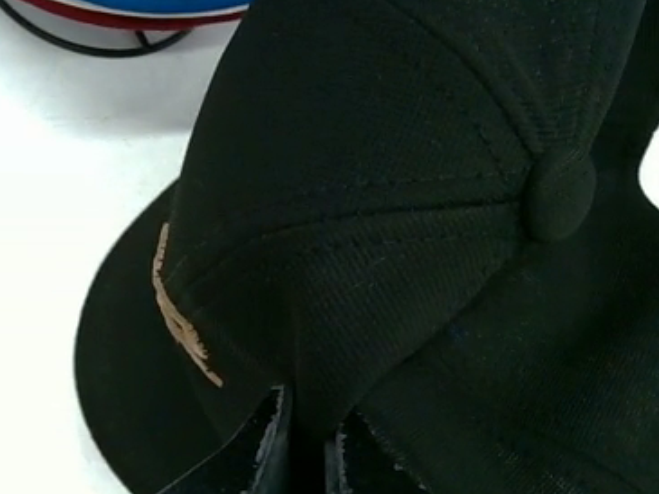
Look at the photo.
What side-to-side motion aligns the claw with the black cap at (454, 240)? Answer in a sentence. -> The lateral shift required before the jaws line up with the black cap at (454, 240) is 1.0 in right.
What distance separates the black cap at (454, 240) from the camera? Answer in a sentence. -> The picture puts the black cap at (454, 240) at a depth of 5.0 in.
